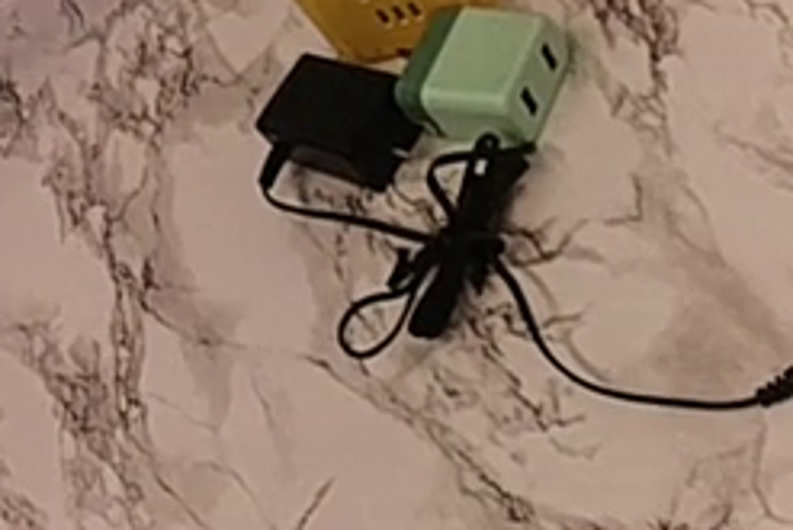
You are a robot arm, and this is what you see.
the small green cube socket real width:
52 millimeters
